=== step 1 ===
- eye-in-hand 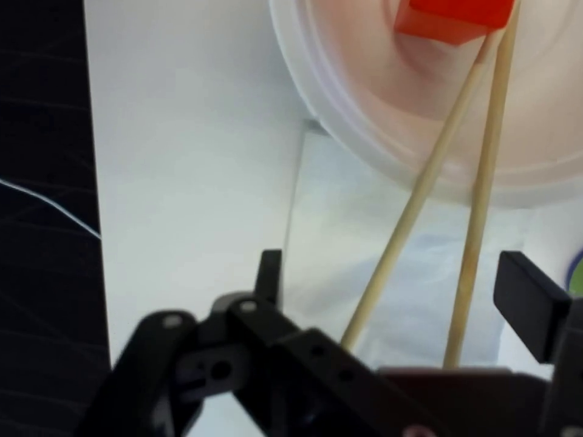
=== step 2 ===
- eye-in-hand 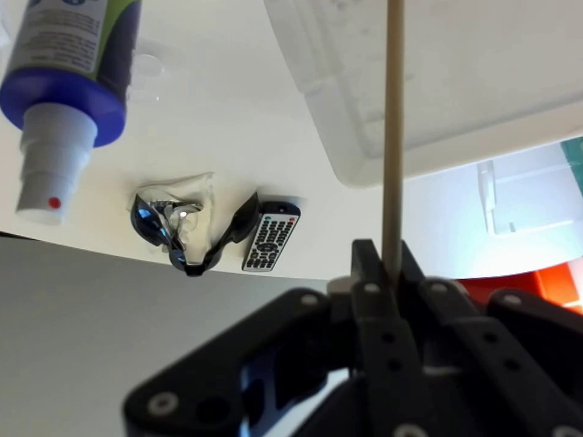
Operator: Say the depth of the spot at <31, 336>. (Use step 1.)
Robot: 122.8 cm.
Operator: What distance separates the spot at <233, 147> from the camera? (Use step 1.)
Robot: 21.3 cm.
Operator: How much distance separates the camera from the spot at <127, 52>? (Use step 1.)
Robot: 20.5 cm.
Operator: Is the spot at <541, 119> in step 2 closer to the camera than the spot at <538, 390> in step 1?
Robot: No.
